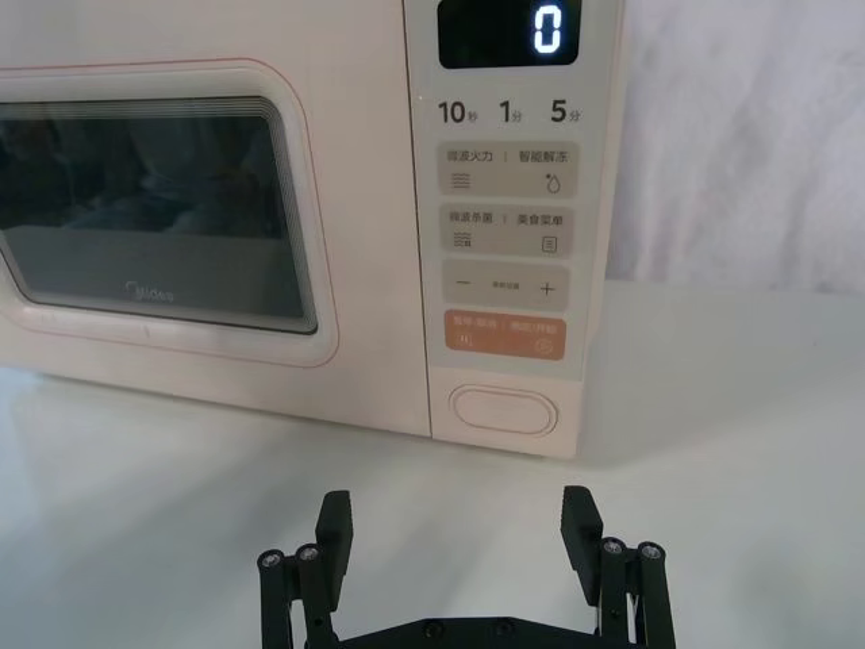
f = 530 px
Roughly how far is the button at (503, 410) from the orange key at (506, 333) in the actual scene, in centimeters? approx 4.7 centimetres
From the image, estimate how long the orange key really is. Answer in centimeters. I'd put the orange key at 5.8 centimetres.
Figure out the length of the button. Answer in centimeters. 5.7 centimetres.
